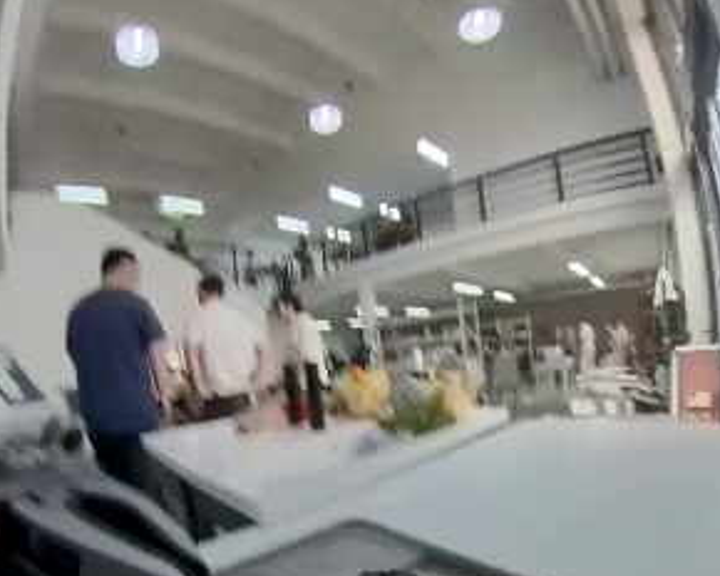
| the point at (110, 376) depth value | 1515 millimeters |
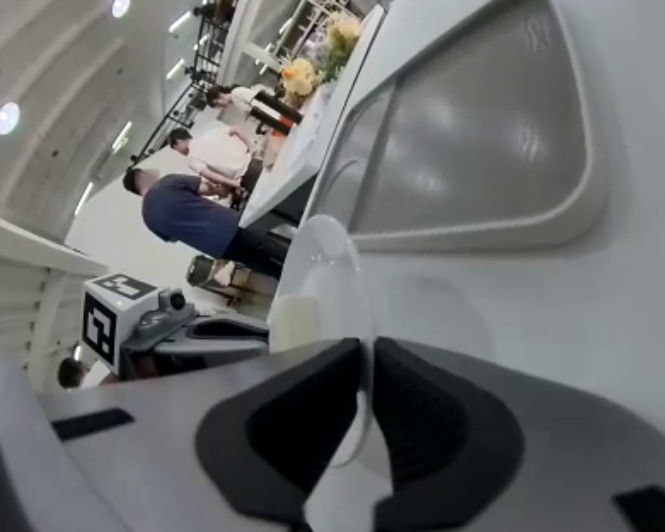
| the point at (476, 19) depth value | 156 millimeters |
